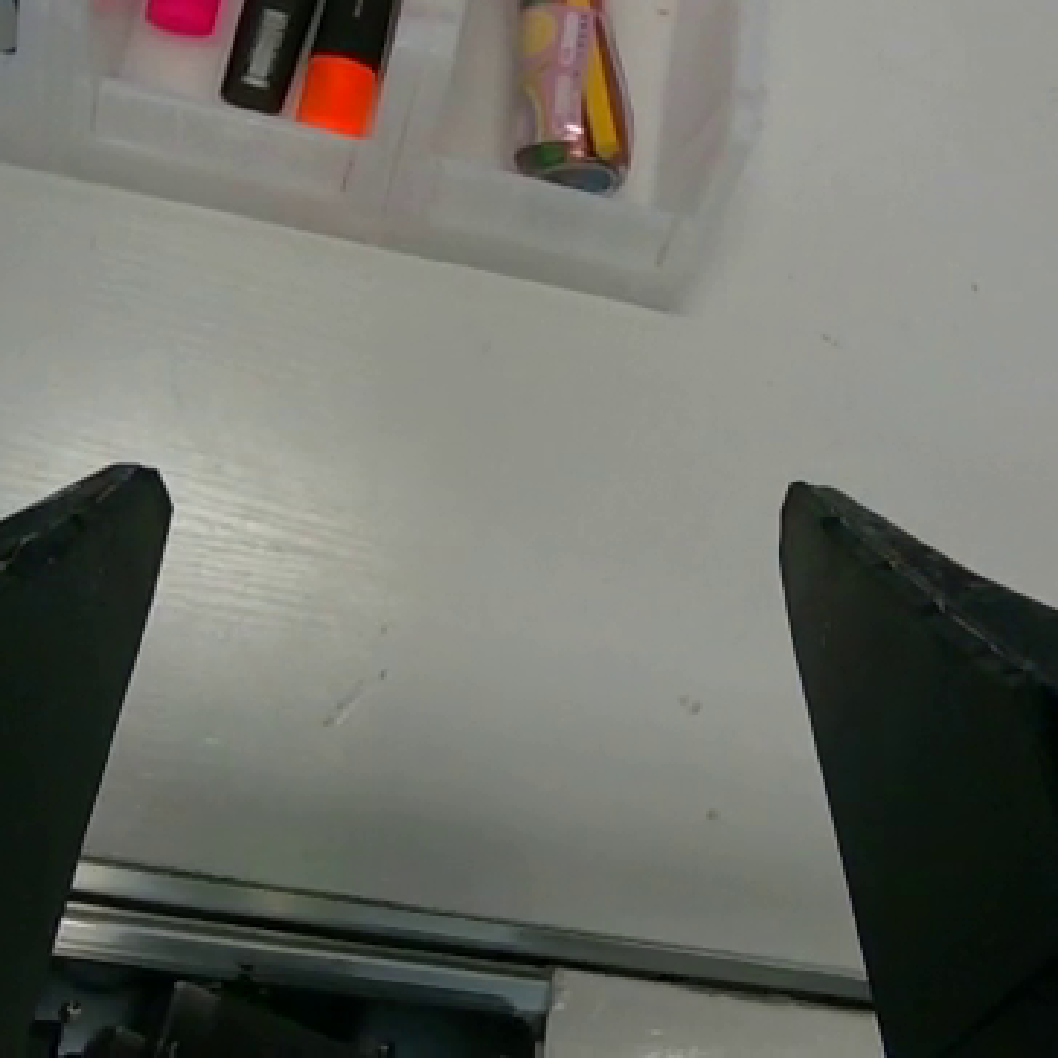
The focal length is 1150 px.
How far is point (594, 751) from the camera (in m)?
0.416
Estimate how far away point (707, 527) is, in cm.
44.5
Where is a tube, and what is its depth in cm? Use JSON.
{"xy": [565, 36], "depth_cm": 43.5}
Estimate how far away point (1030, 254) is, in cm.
50.9
